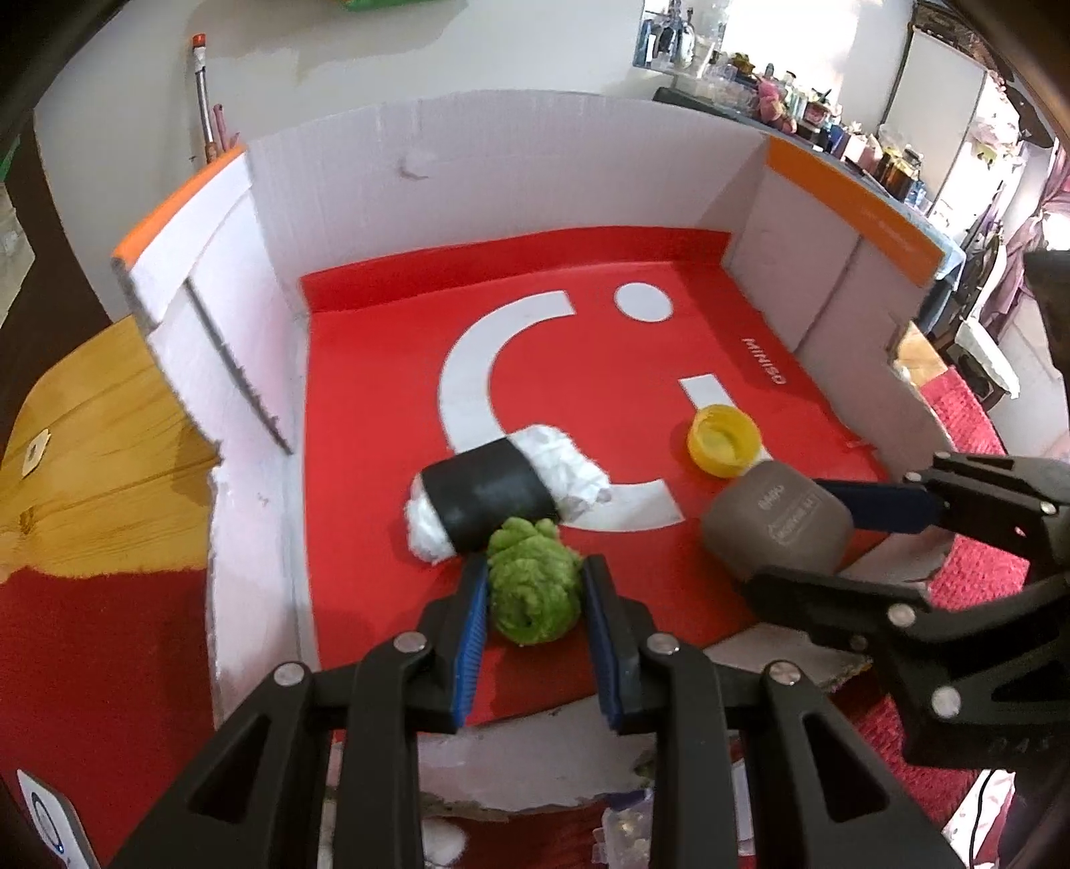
(1) For the green fuzzy toy, is its width over 4 cm?
A. No
B. Yes
Solution: A
